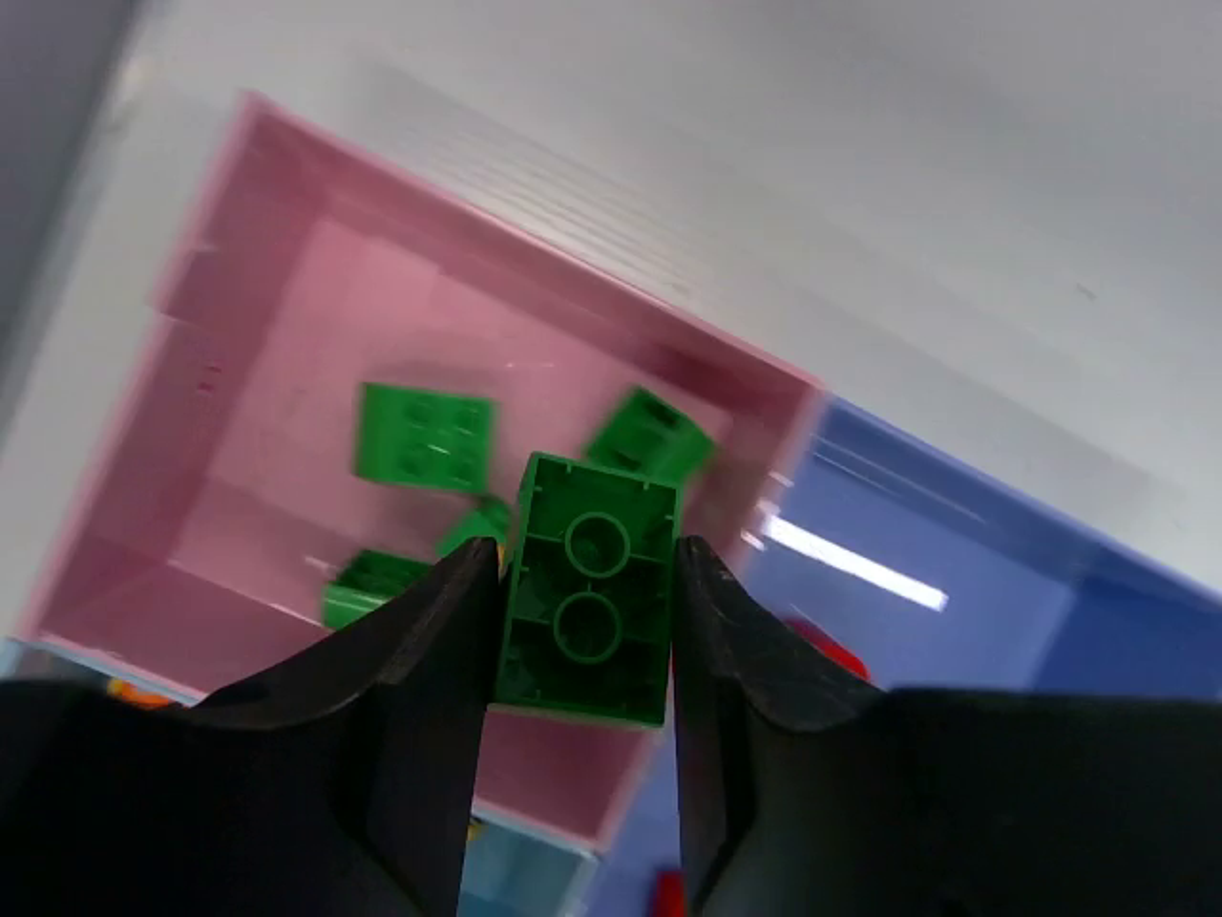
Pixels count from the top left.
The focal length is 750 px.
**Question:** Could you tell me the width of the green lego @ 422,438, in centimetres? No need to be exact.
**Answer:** 4 cm

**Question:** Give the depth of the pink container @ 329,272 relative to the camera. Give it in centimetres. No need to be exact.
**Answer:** Looks like 25 cm.

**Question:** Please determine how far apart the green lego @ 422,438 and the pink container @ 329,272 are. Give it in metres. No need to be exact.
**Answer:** approx 0.07 m

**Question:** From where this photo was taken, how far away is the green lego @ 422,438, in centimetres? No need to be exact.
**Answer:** The camera is 24 cm from the green lego @ 422,438.

